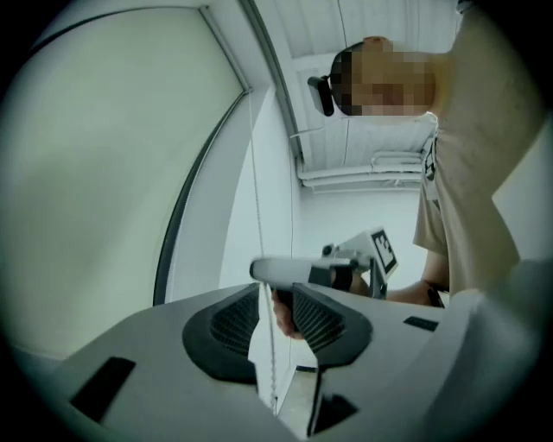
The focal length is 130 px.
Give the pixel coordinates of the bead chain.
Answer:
[257, 198]

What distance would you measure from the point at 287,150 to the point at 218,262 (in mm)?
1284

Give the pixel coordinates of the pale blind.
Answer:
[111, 155]

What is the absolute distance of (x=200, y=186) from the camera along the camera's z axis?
0.44 metres

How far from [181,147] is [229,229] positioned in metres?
0.37

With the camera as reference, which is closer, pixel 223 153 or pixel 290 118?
pixel 223 153

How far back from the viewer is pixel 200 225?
0.36 meters

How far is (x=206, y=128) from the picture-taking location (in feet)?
1.59

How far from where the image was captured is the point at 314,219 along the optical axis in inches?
70.92

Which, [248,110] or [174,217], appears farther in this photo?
[248,110]

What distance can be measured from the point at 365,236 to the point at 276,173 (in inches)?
28.23

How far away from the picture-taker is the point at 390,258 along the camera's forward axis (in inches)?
5.15

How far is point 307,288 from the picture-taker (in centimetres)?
9.6

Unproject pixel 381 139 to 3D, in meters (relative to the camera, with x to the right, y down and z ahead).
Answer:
(1.361, -1.067, 1.270)

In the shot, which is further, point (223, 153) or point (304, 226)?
point (304, 226)

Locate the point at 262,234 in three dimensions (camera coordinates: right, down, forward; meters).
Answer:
(-0.057, 0.052, 0.504)

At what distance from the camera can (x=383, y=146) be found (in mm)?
1352

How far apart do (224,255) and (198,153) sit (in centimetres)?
45.6

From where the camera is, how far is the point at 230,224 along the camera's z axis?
327 mm
